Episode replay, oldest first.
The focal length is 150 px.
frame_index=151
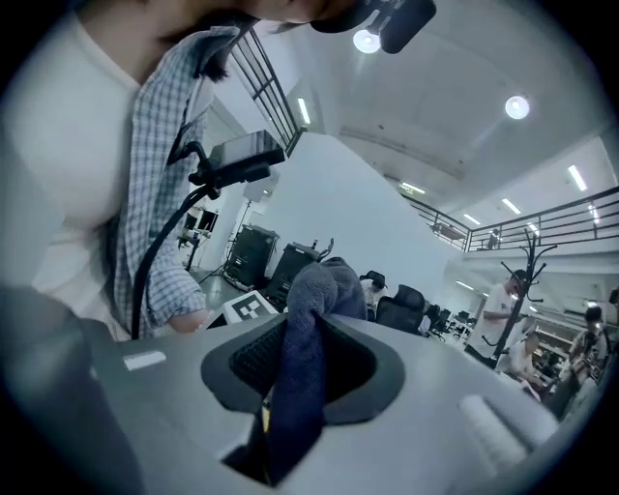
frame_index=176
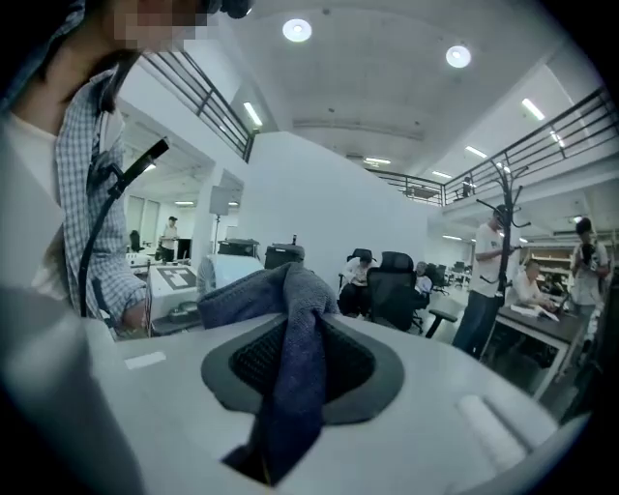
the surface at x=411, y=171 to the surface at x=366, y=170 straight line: 439 cm
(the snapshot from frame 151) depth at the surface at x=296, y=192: 265 cm
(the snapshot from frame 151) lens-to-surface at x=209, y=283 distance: 183 cm
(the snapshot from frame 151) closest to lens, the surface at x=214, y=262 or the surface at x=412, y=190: The surface at x=214, y=262
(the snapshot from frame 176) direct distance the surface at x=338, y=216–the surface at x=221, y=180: 237 cm
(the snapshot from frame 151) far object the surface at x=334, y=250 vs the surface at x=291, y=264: The surface at x=334, y=250
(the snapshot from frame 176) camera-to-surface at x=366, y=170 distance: 251 cm
